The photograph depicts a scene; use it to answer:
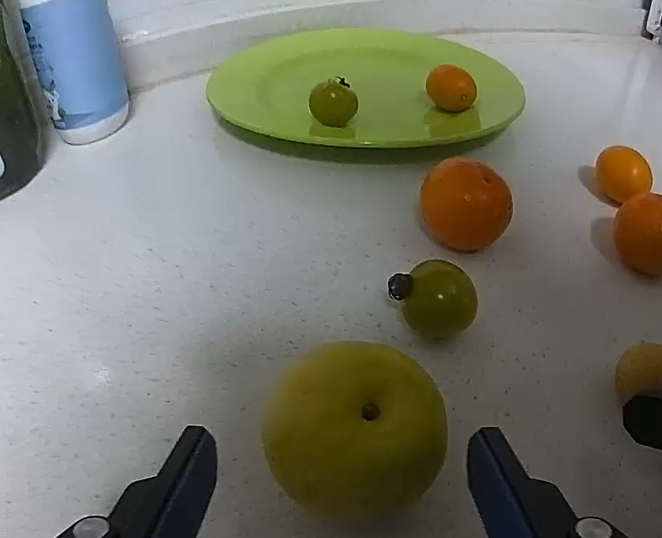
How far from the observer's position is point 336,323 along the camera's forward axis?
0.608 feet

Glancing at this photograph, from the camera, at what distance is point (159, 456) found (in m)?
0.145

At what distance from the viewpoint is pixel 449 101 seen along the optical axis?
294 mm

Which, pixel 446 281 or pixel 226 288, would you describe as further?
pixel 226 288

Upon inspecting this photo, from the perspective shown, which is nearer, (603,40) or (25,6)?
(25,6)

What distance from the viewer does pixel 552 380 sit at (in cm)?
16.3

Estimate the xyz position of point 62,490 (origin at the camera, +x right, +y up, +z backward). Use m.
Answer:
(-0.092, -0.073, -0.134)

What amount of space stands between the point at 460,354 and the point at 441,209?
61 millimetres

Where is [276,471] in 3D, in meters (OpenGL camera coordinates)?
(-0.013, -0.049, -0.110)

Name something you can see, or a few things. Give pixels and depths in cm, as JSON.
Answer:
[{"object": "yellow-green pear", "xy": [353, 428], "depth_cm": 10.6}, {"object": "small orange", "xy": [450, 88], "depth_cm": 29.1}, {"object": "small yellow-brown fruit", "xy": [646, 371], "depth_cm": 13.9}, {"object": "white pump bottle", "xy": [74, 35], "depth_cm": 25.3}, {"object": "green plate", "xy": [268, 82], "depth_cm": 33.9}, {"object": "small green tomato", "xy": [333, 102], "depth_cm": 27.4}]

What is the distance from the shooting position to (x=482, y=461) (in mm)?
96

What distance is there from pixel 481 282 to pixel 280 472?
5.01 inches

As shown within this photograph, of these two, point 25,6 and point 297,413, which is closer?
point 297,413

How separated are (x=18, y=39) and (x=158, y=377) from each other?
274mm

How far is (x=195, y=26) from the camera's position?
0.365 m

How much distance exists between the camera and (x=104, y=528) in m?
0.068

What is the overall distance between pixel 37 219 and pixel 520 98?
1.024ft

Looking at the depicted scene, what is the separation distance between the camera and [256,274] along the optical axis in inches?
8.12
